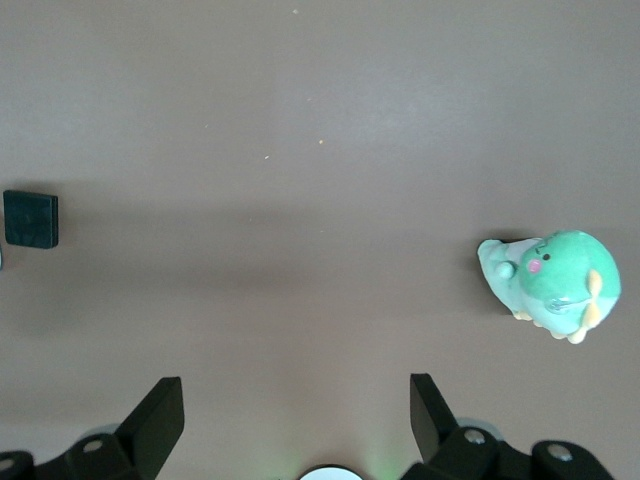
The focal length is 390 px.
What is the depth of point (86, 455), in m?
0.10
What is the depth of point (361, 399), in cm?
65.9
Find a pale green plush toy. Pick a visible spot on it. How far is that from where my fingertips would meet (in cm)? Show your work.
Where the fingertips would meet: at (297, 382), depth ≈ 16.4 cm
Pale green plush toy: at (556, 280), depth ≈ 43.6 cm
Forward = object depth - fingertip depth = 43.6 - 16.4 = 27.2 cm
Right of the fingertips ≈ 27.6 cm
Down from the fingertips ≈ -1.6 cm
Distance = √(forward² + right² + down²) = √(27.2² + 27.6² + (-1.6)²) = 38.8 cm
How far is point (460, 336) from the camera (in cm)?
62.7
